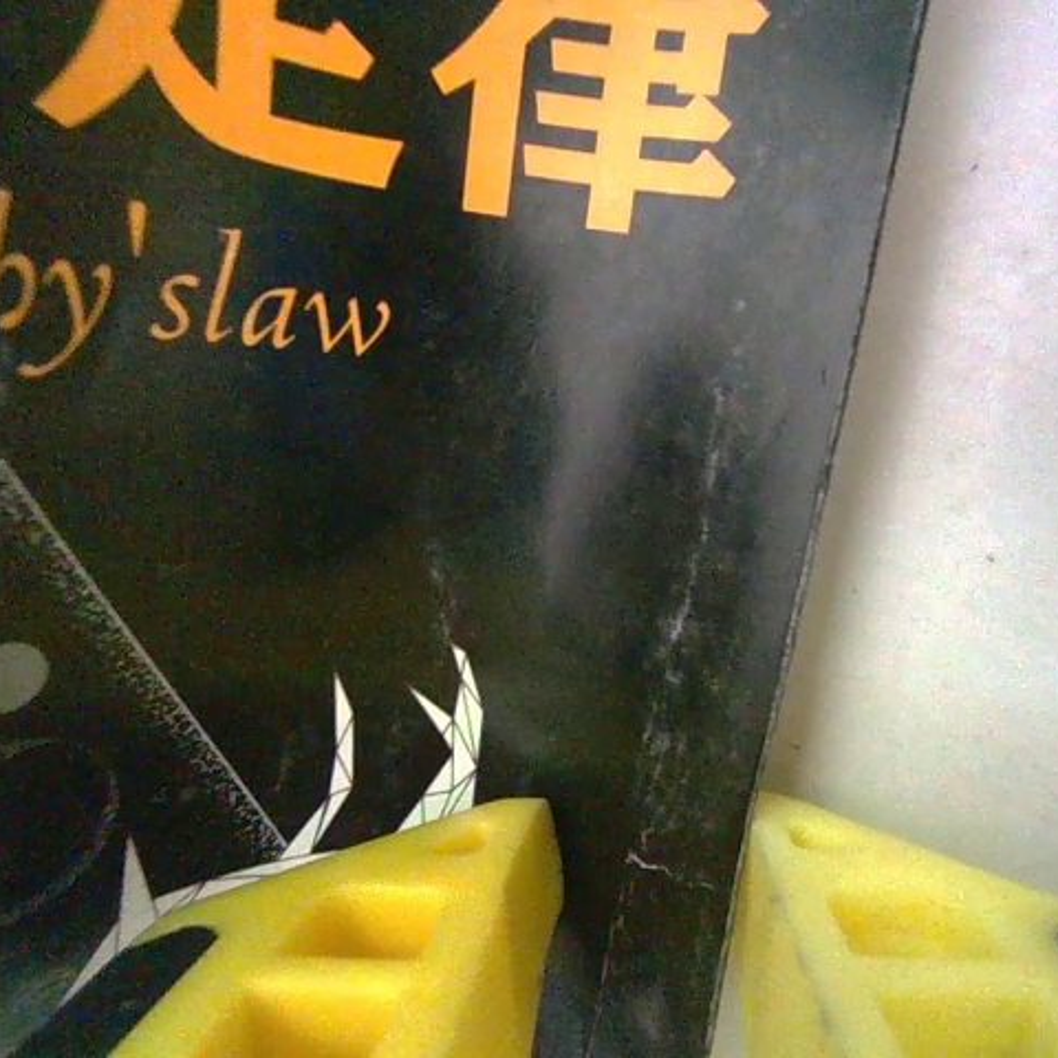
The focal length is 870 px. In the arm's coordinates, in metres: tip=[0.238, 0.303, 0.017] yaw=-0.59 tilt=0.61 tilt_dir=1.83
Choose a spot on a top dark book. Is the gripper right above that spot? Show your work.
Top dark book: at (389, 351)
Spot straight below the gripper: (638, 838)
Error right in the image ~ -0.019 m
Error up in the image ~ 0.051 m
Image right, in the arm's axes = (cos(yaw), sin(yaw)) = (cos(-0.59), sin(-0.59)) = (0.831, -0.556)
Image up, in the arm's axes = (-sin(yaw), cos(yaw)) = (0.556, 0.831)
Move = error right * image right + error up * image up = -0.019 * (0.831, -0.556) + 0.051 * (0.556, 0.831) = (0.013, 0.053) m
Goal = tip + move = (0.238, 0.303) + (0.013, 0.053) = (0.251, 0.356) m
Distance to move = sqrt(0.013**2 + 0.053**2) = 0.055 m
Lined up (within 0.02 m)? 0.055 >= 0.02, so no
